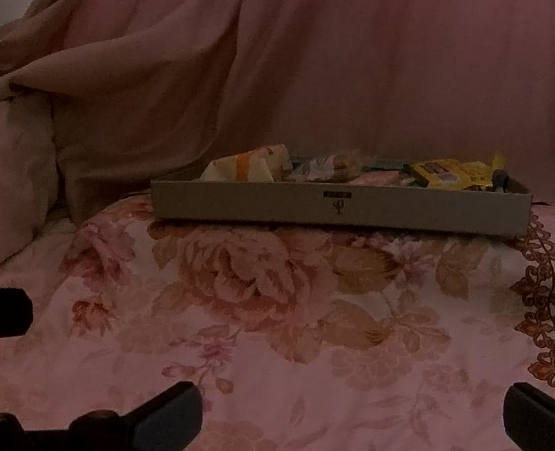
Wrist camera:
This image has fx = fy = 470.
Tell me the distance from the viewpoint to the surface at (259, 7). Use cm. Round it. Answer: The distance from the camera to the surface at (259, 7) is 55 centimetres.
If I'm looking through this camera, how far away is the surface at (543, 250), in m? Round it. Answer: In camera coordinates, the surface at (543, 250) has a depth of 0.36 metres.
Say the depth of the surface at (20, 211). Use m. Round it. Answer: The surface at (20, 211) appears at a camera distance of 0.48 metres.
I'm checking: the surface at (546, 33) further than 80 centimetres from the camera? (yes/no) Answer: no
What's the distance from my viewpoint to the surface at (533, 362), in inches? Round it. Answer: The depth of the surface at (533, 362) is 12 inches.
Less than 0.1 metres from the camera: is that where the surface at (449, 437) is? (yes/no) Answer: no
